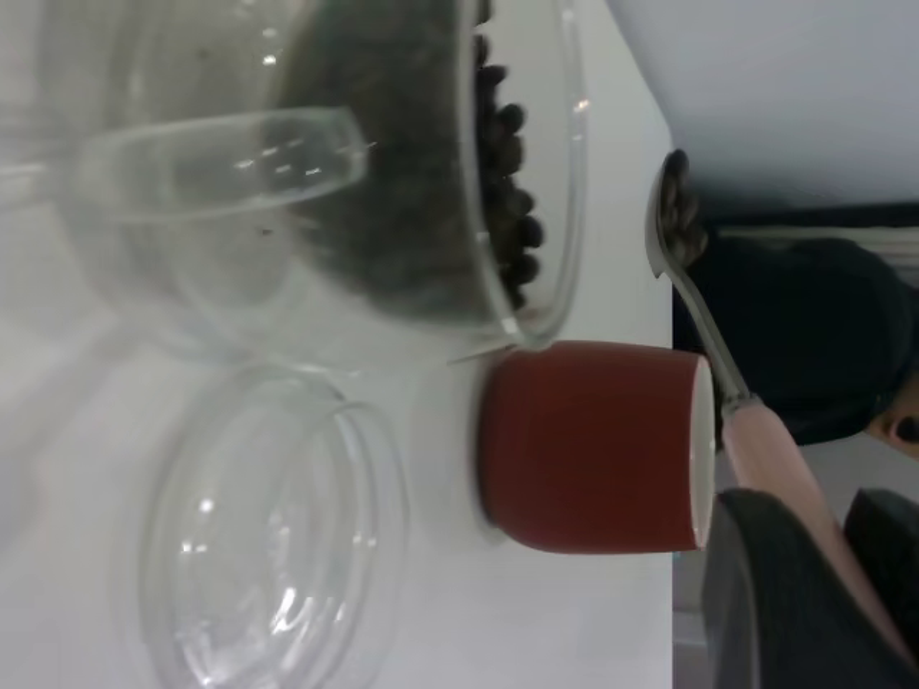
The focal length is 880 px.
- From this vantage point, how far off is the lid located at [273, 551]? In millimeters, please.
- Approximately 229 mm.
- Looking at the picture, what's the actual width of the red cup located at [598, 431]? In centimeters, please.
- I'd estimate 10.0 cm.
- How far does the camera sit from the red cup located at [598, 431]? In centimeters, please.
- 34.1 cm, roughly.
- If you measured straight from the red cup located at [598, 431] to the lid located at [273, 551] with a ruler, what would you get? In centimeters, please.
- Just about 15.2 cm.
